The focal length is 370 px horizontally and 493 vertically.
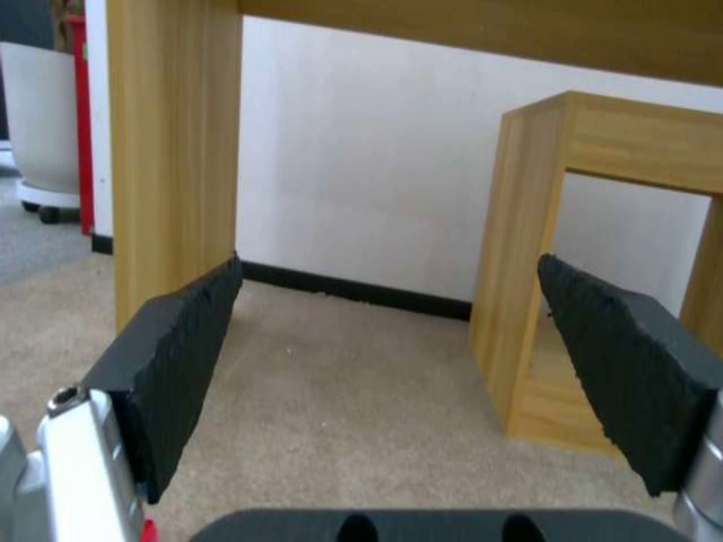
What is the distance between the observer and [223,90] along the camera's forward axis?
0.773 m

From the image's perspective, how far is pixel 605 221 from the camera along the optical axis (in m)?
1.106

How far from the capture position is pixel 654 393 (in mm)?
79

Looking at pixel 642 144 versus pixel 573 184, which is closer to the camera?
pixel 642 144

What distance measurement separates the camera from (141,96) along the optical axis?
51.8cm

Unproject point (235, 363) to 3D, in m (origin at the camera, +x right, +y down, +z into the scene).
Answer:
(-0.277, 0.150, 0.786)

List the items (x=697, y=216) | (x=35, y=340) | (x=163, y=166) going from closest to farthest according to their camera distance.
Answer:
(x=163, y=166) < (x=35, y=340) < (x=697, y=216)

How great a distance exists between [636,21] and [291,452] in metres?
0.909

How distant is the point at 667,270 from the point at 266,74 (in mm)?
1313

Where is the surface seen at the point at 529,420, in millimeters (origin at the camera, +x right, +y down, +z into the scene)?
(319, 215, 699)

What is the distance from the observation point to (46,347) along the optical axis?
2.410 feet

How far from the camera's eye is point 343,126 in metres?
1.124

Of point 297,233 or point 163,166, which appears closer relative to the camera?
point 163,166

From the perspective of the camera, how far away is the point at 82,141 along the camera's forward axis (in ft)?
4.320

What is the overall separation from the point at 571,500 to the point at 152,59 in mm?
830

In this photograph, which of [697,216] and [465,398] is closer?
[465,398]

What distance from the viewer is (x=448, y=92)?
1088 millimetres

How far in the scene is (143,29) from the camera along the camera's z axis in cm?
50.9

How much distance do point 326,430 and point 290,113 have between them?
76.8cm

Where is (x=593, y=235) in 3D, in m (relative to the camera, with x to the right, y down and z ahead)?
(0.704, -0.083, 1.116)

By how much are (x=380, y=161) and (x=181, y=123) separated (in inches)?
24.77

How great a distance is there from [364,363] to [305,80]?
26.35 inches

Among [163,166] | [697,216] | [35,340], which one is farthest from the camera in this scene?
[697,216]
